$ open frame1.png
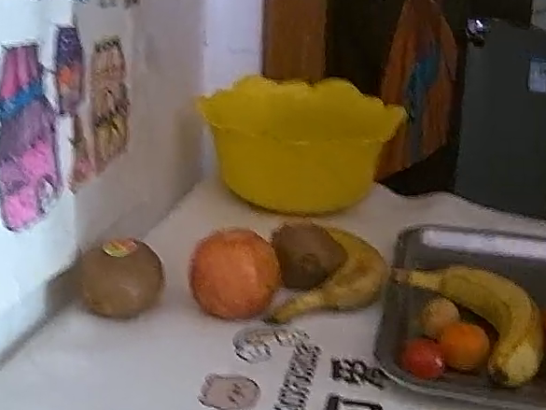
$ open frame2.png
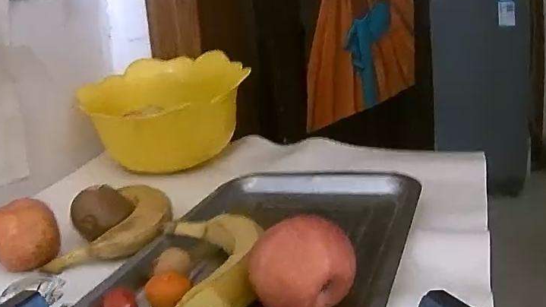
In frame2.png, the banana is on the left.
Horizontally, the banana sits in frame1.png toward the right.
